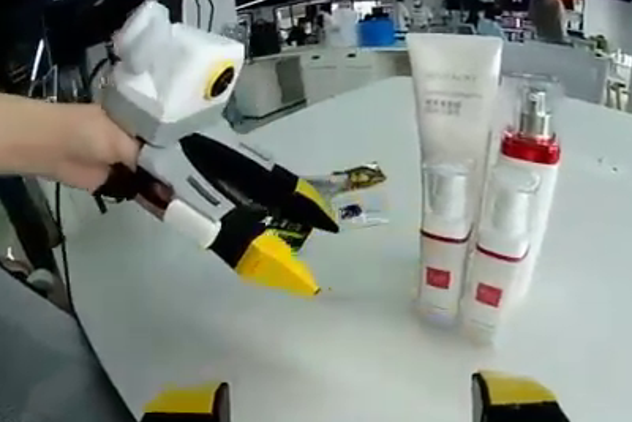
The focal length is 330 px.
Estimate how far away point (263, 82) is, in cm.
328.0
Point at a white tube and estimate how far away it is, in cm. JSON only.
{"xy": [457, 68], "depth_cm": 17.5}
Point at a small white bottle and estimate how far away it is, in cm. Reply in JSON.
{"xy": [446, 220], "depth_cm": 17.5}
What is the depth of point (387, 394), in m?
0.188
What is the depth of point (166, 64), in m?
0.142
